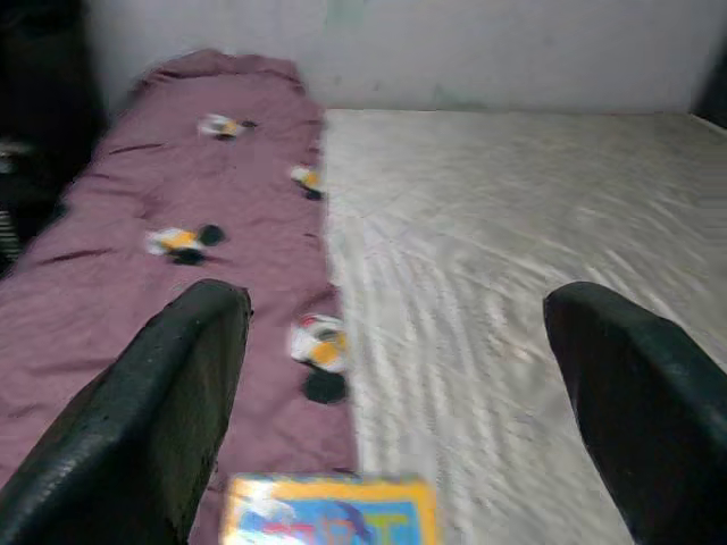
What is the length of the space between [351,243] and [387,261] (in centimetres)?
7.6

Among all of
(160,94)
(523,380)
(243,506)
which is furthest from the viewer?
(160,94)

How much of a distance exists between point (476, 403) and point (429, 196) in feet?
1.606

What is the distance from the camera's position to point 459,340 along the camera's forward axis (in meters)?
0.615

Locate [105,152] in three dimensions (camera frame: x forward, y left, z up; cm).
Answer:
(95.3, 53.3, 23.6)

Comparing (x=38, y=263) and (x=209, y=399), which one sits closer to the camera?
(x=209, y=399)

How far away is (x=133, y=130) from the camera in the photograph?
3.268ft

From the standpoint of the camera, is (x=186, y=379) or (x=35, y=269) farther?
(x=35, y=269)

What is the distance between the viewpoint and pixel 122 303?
2.007ft

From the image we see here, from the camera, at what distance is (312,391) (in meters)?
0.512

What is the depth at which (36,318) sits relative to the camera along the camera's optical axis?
585mm

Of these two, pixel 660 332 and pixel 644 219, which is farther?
pixel 644 219

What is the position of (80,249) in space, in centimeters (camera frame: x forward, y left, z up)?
(70.8, 43.3, 2.9)

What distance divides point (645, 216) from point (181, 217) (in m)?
0.872

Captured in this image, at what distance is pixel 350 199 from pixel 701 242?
650 mm

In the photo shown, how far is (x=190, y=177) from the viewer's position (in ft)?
2.891

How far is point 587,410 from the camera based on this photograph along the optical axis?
8.8cm

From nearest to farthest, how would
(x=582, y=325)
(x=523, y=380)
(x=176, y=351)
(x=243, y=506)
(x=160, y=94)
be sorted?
(x=176, y=351), (x=582, y=325), (x=243, y=506), (x=523, y=380), (x=160, y=94)

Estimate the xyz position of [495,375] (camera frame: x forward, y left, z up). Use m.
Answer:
(0.570, -0.160, -0.131)

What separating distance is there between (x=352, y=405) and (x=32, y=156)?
938 millimetres

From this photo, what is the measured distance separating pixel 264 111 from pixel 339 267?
571mm

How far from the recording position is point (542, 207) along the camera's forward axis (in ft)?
3.025

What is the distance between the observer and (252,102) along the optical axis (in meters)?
1.122
